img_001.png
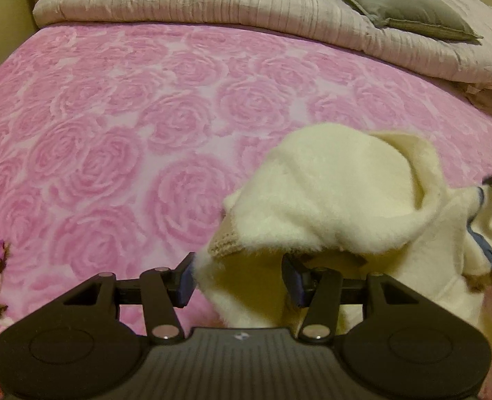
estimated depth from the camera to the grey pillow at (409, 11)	0.465 m
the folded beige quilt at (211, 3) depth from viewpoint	0.496 m
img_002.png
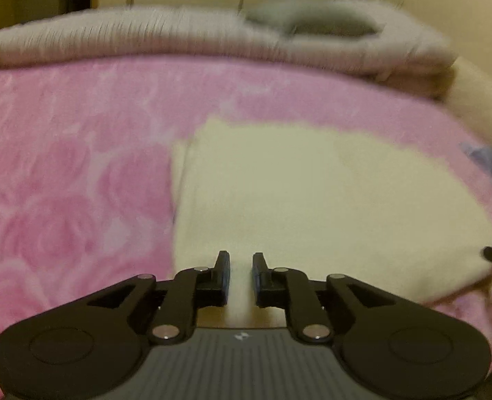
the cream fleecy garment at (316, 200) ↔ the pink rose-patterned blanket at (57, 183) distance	0.285 m
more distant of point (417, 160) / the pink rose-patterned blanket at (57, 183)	point (417, 160)
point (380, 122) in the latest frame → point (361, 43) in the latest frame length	0.388 m
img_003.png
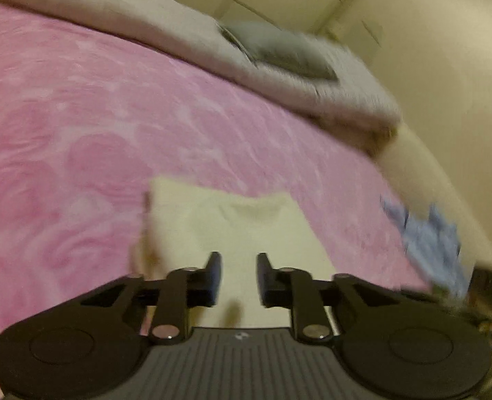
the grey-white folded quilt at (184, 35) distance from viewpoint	0.616 m
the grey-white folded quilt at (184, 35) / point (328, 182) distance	0.584 m
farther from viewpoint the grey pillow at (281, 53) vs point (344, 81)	point (344, 81)
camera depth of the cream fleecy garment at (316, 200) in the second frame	0.243 m
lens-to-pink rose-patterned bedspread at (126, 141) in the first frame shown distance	0.325 m
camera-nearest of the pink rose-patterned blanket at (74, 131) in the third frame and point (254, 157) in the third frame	the pink rose-patterned blanket at (74, 131) in the third frame
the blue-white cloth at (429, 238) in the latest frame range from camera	0.791 m
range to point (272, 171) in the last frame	0.526 m
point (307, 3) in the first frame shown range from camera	0.496 m
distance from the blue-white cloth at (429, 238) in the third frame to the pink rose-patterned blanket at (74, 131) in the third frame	1.084 m
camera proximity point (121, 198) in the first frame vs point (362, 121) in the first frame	point (121, 198) in the first frame
